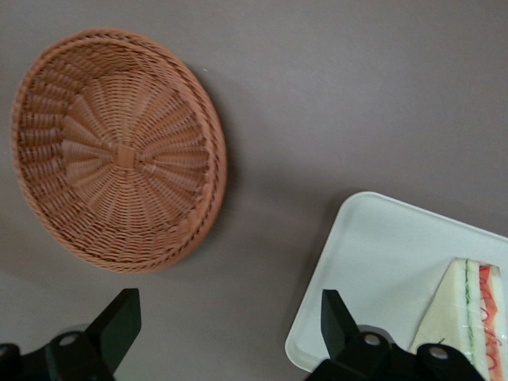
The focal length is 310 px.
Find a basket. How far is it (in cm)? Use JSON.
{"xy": [119, 147], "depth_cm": 40.8}
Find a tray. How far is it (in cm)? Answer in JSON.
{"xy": [389, 252], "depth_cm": 37.8}
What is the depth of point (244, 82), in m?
0.373
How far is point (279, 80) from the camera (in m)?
0.364
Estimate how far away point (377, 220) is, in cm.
37.2
